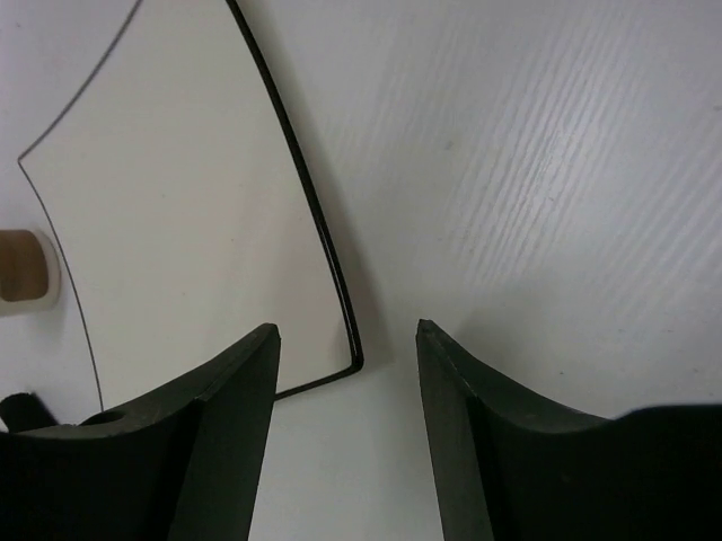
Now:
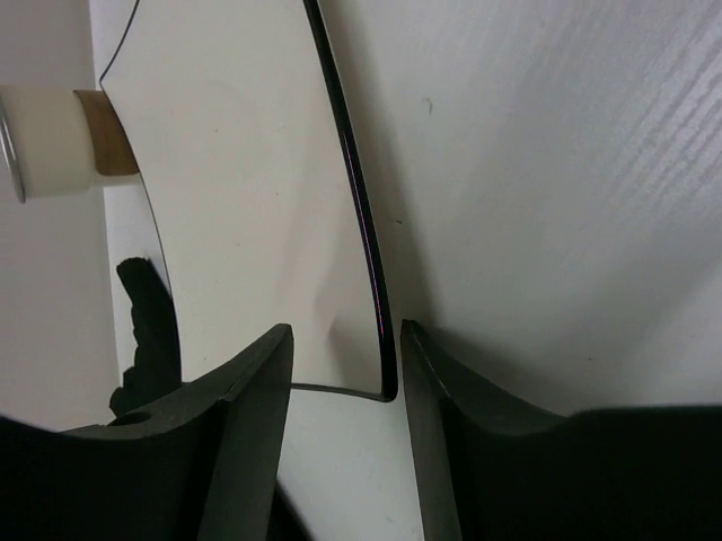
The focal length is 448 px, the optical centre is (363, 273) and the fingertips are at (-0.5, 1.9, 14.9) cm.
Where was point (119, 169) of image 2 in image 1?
[24, 294]
